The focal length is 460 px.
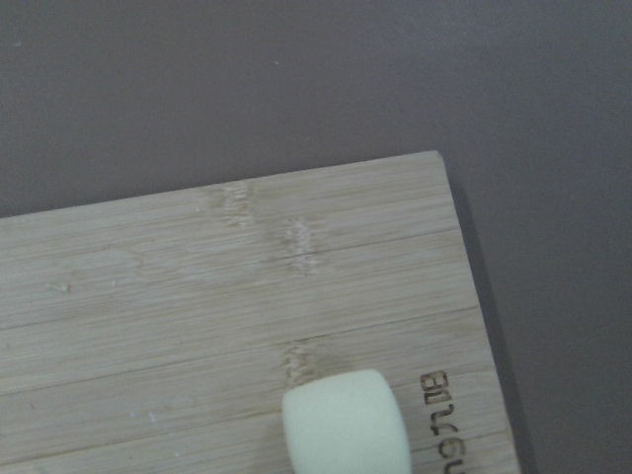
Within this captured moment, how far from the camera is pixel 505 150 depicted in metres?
0.21

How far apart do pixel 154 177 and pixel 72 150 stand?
3.7 cm

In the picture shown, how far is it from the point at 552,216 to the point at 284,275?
12.2 centimetres

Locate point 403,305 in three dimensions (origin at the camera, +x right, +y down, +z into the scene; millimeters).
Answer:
(33, 25, 173)

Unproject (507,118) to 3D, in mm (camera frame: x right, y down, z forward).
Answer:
(88, -56, 212)

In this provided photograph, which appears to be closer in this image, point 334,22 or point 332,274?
point 332,274

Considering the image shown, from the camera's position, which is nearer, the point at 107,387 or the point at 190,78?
the point at 107,387

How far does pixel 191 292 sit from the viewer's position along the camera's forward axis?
0.555ft

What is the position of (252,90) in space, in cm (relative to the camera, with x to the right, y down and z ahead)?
(-2.9, -6.7, 20.7)

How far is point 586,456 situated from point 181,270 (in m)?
0.17

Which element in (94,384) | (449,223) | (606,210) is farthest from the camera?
(606,210)

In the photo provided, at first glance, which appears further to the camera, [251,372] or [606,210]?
[606,210]

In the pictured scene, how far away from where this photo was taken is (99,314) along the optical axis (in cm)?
16.6

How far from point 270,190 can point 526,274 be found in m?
0.11

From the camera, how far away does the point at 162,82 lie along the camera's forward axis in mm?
205

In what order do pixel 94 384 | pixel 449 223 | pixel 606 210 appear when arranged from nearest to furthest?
pixel 94 384 → pixel 449 223 → pixel 606 210

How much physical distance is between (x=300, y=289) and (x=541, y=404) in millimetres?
109

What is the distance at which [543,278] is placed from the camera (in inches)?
7.73

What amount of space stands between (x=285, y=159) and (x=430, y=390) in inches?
4.35

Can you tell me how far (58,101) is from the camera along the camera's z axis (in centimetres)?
20.1

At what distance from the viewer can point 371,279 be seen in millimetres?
175

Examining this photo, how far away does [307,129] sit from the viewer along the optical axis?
204 millimetres

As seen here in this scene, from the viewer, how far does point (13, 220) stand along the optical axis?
0.17 metres
